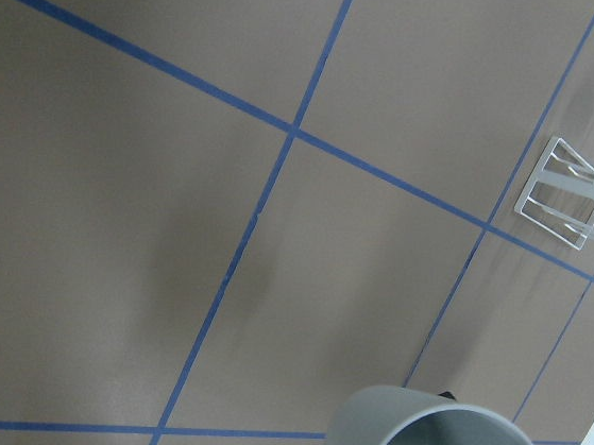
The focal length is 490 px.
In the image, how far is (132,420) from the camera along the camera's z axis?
1.908 ft

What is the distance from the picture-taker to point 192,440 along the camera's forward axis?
0.636 metres

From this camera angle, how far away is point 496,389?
96.7cm

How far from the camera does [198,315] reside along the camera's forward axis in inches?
22.74

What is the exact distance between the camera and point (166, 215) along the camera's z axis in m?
0.519

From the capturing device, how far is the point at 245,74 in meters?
0.510

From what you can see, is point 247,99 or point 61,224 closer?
point 61,224

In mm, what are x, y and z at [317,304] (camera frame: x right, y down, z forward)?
(27, 110, 662)

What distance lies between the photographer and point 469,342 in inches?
34.01

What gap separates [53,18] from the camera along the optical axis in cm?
41.7

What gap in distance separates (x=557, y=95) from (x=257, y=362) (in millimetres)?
602

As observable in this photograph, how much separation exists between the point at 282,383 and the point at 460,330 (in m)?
0.345

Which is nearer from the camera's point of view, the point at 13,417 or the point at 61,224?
the point at 61,224

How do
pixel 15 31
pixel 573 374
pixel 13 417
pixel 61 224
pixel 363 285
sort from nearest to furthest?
pixel 15 31
pixel 61 224
pixel 13 417
pixel 363 285
pixel 573 374

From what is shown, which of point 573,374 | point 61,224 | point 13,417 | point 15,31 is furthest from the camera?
point 573,374

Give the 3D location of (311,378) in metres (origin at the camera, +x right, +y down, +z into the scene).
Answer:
(0.021, 0.224, 0.703)

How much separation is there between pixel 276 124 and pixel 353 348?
360 mm

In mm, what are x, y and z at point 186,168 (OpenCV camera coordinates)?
(-113, -55, 512)

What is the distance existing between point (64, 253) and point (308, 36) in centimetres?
33.1

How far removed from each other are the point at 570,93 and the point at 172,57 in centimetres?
62.4

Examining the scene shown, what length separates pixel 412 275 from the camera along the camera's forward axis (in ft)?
2.407

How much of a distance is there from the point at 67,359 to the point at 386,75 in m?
0.476

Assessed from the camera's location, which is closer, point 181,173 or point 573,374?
point 181,173
